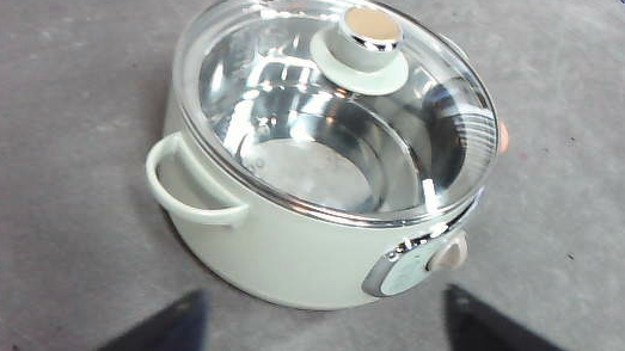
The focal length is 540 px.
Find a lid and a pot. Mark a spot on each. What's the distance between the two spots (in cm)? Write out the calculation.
Lid: pixel (357, 140), depth: about 51.3 cm
Pot: pixel (320, 164), depth: about 51.0 cm
Gap in the image plane: about 4.2 cm
Depth gap = 51.3 - 51.0 = 0.3 cm
Straight-line distance = sqrt(gap in the image plane^2 + depth gap^2) = sqrt(4.2^2 + 0.3^2) = 4.2 cm
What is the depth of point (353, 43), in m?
0.338
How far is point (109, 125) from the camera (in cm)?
49.1
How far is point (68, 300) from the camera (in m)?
0.388
